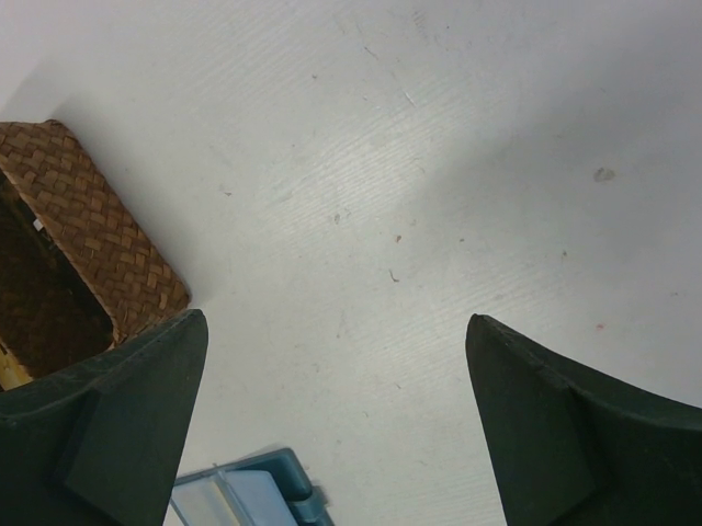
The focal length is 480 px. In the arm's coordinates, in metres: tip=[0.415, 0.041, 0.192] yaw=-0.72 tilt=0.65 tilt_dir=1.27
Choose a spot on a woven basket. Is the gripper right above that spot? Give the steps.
Woven basket: at (106, 282)
Where the gripper would land: (420, 214)
Offset right in the picture: about -0.206 m
Offset up in the picture: about -0.047 m
Picture right, in the arm's axes = (cos(yaw), sin(yaw)) = (cos(-0.72), sin(-0.72)) = (0.752, -0.659)
Picture up, in the arm's axes = (-sin(yaw), cos(yaw)) = (0.659, 0.752)
Move = offset right * picture right + offset up * picture up = -0.206 * (0.752, -0.659) + (-0.047) * (0.659, 0.752) = (-0.186, 0.100) m
New position = tip + move = (0.415, 0.041) + (-0.186, 0.100) = (0.229, 0.141) m
Distance to move = sqrt((-0.186)^2 + 0.100^2) = 0.211 m
Lined up (within 0.02 m)? 0.211 >= 0.02, so no
